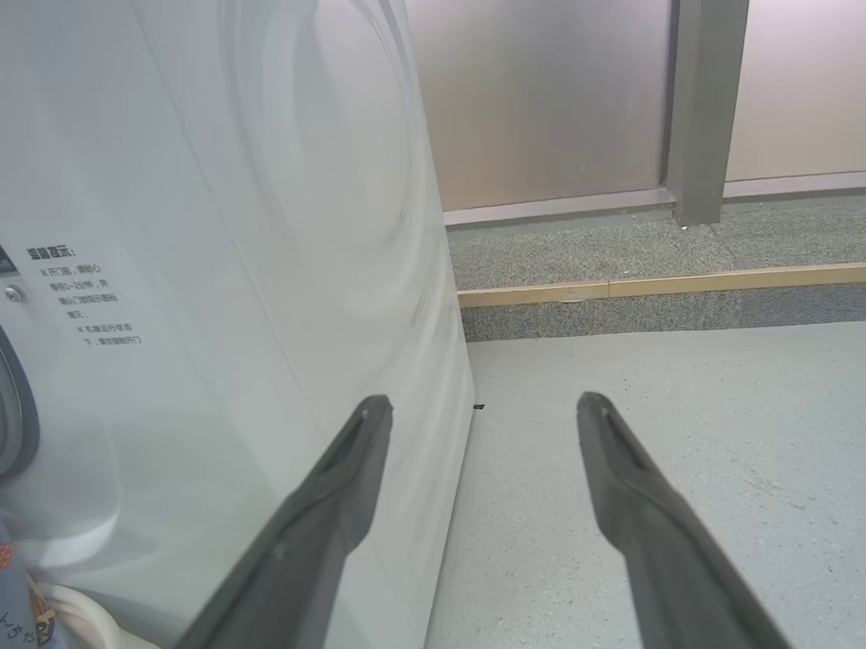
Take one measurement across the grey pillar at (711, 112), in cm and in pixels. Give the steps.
Real size: about 13.0 cm
Edge pixels: (669, 108), (734, 115)
Size in the image = sqrt((734 - 669)^2 + (115 - 108)^2) = 65 px
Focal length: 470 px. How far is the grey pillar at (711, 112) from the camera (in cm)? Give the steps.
Distance = focal length * real size / size in the image = 470 * 13.0 / 65 = 94.0 cm
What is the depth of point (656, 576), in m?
0.07
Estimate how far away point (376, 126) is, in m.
0.40
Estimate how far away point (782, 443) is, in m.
0.65
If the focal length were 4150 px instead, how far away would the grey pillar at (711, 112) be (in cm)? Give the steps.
Distance = focal length * real size / size in the image = 4150 * 13.0 / 65 = 830.0 cm
